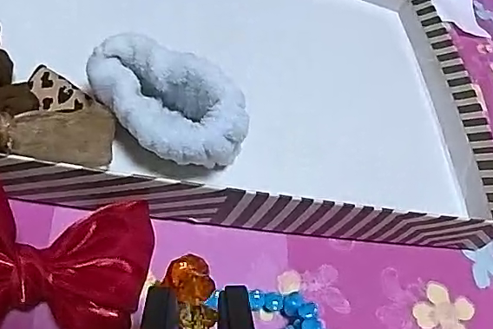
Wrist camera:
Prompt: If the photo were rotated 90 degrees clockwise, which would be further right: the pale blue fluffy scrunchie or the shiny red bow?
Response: the pale blue fluffy scrunchie

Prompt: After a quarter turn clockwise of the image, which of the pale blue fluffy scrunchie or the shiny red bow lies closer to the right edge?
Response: the pale blue fluffy scrunchie

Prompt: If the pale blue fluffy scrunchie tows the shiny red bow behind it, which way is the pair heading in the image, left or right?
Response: right

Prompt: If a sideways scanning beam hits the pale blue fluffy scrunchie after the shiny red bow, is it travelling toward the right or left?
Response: right

